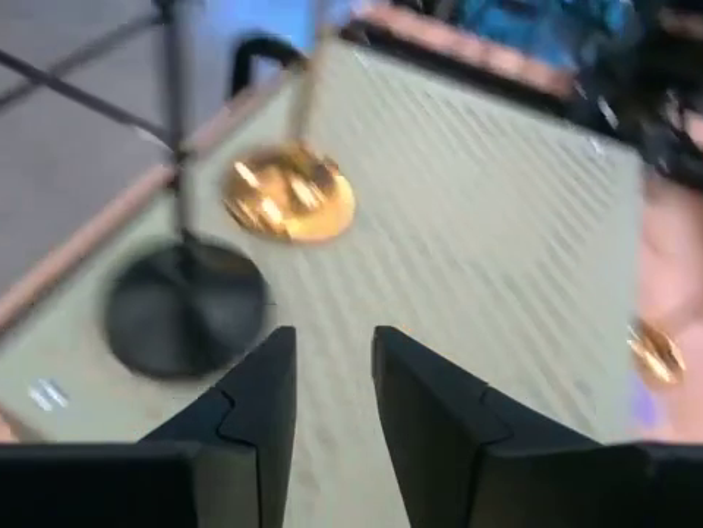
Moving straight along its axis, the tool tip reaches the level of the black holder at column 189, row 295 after 10.1 cm.
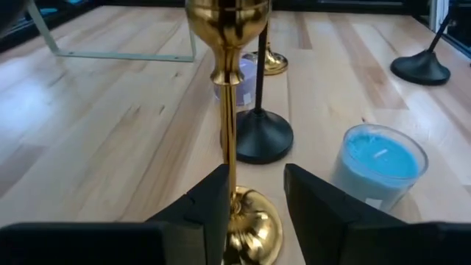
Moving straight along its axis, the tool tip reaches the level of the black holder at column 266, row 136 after 10.3 cm.
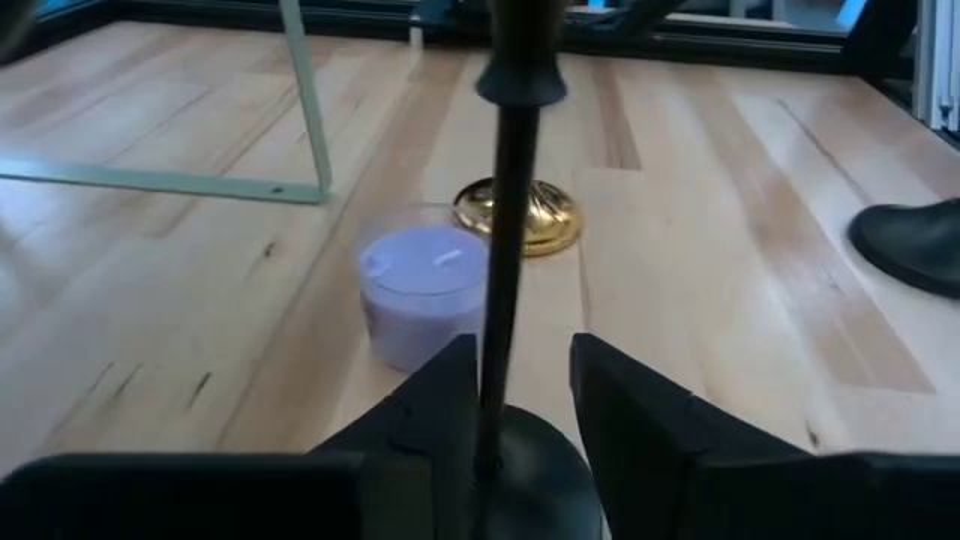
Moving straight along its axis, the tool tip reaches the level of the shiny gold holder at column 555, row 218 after 15.2 cm.
